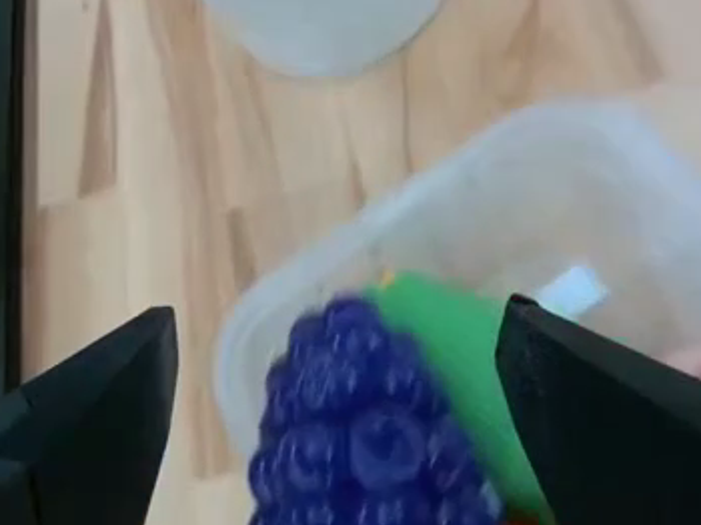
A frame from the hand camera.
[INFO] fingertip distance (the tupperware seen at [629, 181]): 131 millimeters.
